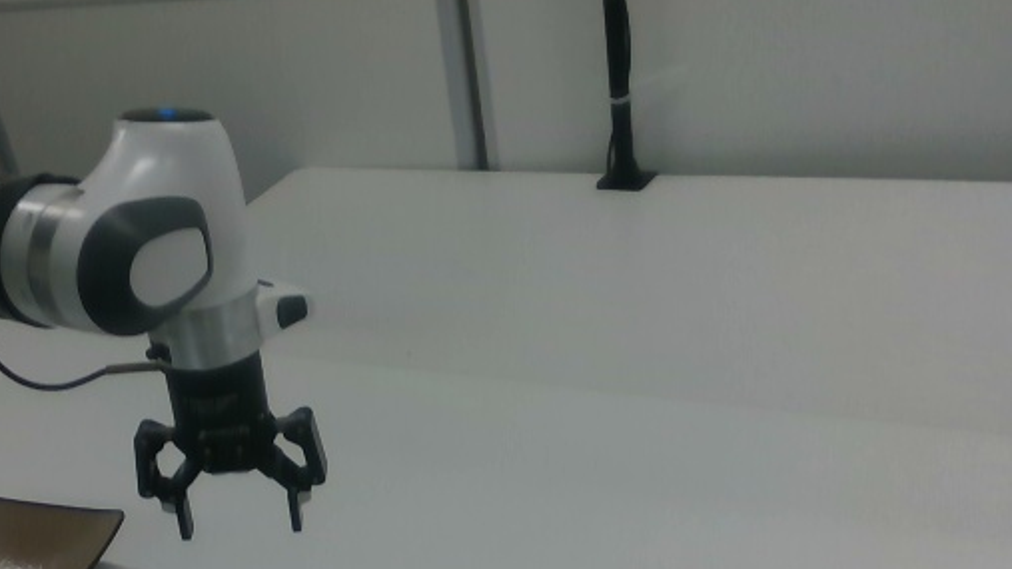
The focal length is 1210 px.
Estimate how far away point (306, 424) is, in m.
0.94
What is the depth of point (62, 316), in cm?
79.6
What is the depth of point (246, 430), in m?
0.95
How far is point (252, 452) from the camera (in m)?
0.95
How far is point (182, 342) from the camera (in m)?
0.88
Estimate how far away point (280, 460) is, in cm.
97.1
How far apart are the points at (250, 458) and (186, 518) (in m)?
0.09
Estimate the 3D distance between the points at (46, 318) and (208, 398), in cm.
14.3
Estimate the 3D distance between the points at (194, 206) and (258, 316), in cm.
11.0
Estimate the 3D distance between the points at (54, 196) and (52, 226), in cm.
3.0
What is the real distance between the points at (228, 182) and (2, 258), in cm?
16.2
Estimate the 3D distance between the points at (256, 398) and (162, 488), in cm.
12.0
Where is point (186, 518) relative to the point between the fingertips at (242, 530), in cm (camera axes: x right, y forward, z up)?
-4.5, -0.8, 1.1
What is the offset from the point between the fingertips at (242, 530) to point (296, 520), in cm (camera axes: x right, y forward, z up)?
4.6, -1.9, 1.0
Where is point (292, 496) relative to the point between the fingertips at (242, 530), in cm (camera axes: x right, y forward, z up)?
4.3, -3.0, 3.0
